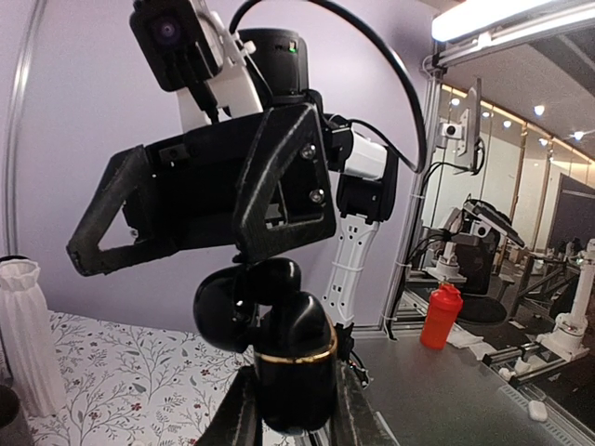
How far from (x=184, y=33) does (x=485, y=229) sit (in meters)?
0.89

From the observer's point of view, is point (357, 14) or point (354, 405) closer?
point (354, 405)

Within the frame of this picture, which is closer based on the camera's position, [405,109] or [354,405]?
[354,405]

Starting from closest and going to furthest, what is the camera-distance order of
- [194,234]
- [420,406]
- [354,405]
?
[354,405], [194,234], [420,406]

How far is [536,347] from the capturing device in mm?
713

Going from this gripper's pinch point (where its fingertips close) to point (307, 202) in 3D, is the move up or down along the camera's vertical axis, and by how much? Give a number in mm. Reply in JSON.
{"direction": "up", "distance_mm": 59}

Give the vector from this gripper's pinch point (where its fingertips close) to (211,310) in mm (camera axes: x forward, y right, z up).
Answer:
(1, -26, 23)

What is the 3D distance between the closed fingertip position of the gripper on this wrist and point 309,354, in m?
0.03

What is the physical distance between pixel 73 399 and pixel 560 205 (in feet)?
12.77

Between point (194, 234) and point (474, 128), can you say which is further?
point (474, 128)

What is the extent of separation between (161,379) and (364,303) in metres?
0.55

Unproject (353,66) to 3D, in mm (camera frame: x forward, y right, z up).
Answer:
(687, 141, 362)

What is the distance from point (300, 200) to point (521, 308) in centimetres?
372.4

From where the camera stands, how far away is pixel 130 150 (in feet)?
0.51

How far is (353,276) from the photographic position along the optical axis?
512mm

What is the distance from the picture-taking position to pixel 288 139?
0.384ft

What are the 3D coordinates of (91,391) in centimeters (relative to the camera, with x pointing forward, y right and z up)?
(41.1, -34.7, -29.7)

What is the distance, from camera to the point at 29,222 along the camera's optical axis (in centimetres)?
60.2

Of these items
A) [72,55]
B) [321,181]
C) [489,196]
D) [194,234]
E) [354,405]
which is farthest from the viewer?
[489,196]

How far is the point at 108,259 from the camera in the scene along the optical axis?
0.12m

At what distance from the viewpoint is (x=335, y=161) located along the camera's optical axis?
0.29 m

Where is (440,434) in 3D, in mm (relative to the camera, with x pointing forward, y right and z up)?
(433, 259, -384)

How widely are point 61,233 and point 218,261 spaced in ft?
1.32

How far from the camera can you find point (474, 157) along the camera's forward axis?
59.8 cm

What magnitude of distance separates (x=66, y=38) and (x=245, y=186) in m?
0.81

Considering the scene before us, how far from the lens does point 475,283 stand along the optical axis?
7.076ft

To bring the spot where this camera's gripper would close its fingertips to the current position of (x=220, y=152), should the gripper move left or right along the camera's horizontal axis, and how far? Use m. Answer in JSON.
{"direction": "left", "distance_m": 0.038}
